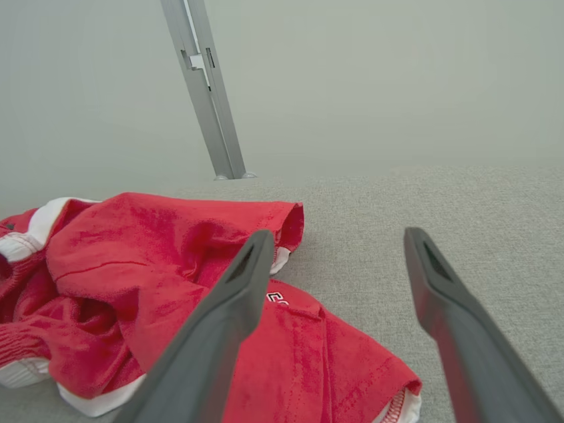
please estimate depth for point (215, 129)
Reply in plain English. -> The image puts point (215, 129) at a depth of 727 mm.
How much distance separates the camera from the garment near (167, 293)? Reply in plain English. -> The image puts the garment near (167, 293) at a depth of 209 mm.
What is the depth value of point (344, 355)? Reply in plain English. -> In this image, the depth of point (344, 355) is roughly 172 mm.
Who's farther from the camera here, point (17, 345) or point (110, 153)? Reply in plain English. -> Between point (17, 345) and point (110, 153), the object deeper in the scene is point (110, 153).
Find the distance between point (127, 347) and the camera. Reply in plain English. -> From the viewpoint of this photo, point (127, 347) is 214 mm away.
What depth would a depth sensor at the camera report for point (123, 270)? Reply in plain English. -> The distance between the lens and point (123, 270) is 220 mm.
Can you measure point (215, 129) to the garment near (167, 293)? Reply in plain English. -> The distance from point (215, 129) to the garment near (167, 293) is 569 mm.
